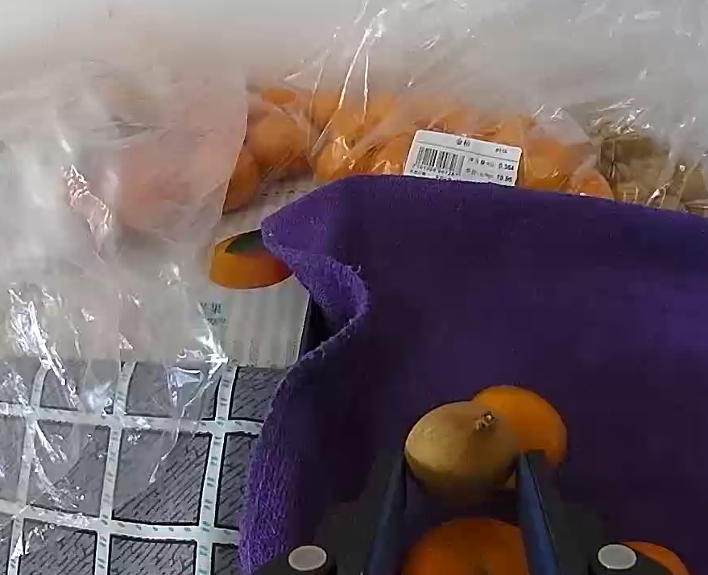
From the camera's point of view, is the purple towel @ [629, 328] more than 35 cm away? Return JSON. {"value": false}
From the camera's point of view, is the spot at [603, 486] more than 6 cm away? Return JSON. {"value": true}
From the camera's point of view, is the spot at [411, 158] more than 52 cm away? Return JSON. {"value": false}
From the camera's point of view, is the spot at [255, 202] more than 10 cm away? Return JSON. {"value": true}
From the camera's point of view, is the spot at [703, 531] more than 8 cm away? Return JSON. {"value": true}
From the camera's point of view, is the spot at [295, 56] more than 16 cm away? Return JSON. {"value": true}
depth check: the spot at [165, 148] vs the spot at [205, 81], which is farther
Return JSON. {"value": "spot at [205, 81]"}
